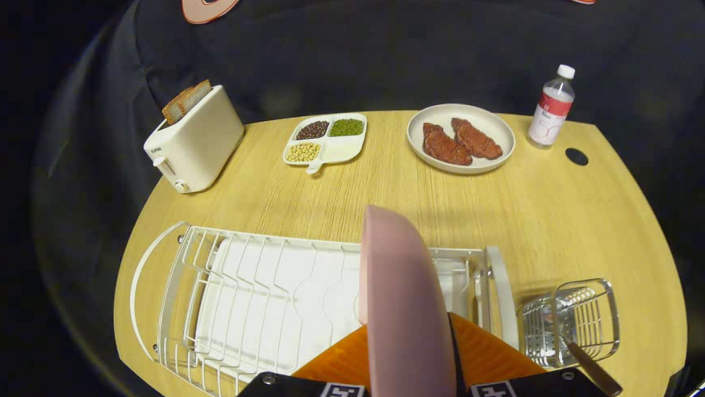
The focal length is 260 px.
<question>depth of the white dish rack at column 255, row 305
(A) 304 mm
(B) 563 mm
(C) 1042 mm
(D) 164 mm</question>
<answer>(A) 304 mm</answer>
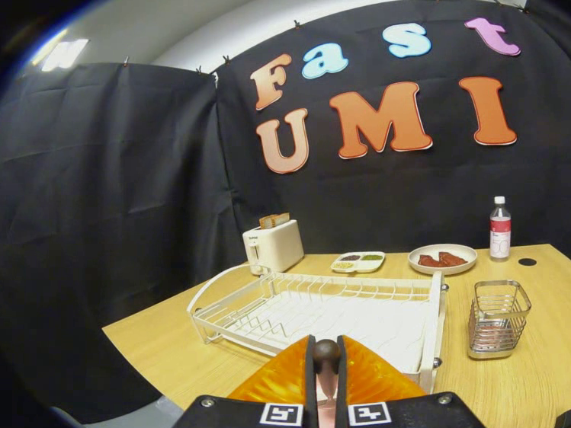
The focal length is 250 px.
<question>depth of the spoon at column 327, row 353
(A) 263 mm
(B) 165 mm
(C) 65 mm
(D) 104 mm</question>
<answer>(D) 104 mm</answer>
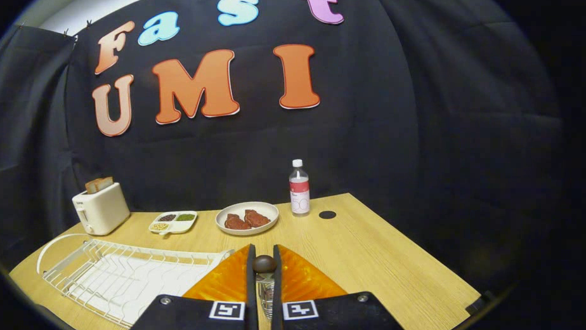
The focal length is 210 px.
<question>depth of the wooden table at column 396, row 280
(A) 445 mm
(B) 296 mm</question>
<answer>(B) 296 mm</answer>
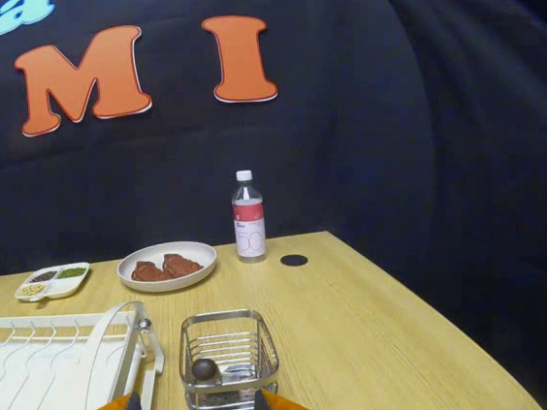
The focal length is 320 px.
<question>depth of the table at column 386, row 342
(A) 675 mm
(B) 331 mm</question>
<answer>(B) 331 mm</answer>
